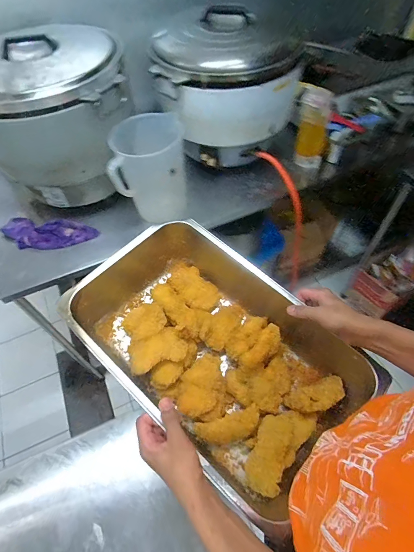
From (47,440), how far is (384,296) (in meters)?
1.612

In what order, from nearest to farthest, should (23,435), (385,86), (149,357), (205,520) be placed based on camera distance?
1. (205,520)
2. (149,357)
3. (385,86)
4. (23,435)

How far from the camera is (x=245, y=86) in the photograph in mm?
883

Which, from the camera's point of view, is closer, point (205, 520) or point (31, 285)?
point (205, 520)

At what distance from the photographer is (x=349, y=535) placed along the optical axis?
10.01 inches

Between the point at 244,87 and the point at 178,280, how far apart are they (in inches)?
22.25

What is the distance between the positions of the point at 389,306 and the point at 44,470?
1.645 m

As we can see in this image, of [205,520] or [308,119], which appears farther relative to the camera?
[308,119]

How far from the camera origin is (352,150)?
1120 millimetres

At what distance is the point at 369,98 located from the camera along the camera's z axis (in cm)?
119.9

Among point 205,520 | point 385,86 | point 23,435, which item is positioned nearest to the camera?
point 205,520

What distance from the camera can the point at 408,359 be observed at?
19.97 inches

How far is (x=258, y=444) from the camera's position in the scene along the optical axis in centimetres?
56.5

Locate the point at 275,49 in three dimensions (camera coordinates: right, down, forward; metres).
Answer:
(0.272, -0.898, 1.291)

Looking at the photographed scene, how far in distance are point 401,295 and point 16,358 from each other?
1801 millimetres

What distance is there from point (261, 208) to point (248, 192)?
71 millimetres

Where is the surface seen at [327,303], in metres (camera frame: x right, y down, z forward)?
(0.209, 0.047, 0.563)

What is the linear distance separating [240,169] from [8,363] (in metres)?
1.403

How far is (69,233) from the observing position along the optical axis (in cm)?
100.2

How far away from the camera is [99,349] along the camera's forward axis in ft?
1.824

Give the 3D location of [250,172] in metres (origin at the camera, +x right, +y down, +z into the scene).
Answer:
(0.149, -0.357, 1.122)

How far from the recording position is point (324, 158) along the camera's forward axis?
1142 mm
